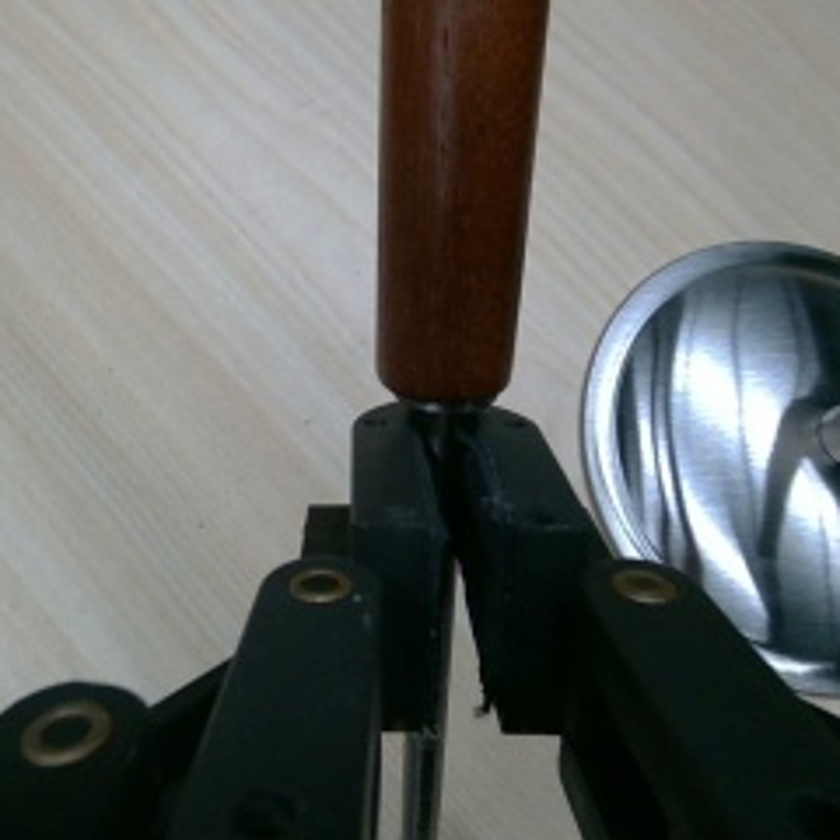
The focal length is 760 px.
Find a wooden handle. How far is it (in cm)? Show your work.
Position in the image: (463, 43)
Opposite edges: (382, 200), (526, 203)
Apparent size = sqrt((526 - 382)^2 + (203 - 200)^2) = 144 px
Physical size: about 1.6 cm
Distance = focal length * physical size / apparent size = 760 * 1.6 / 144 = 8.4 cm
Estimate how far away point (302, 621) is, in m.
0.066
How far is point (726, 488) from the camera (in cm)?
23.4
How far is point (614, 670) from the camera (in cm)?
6.4
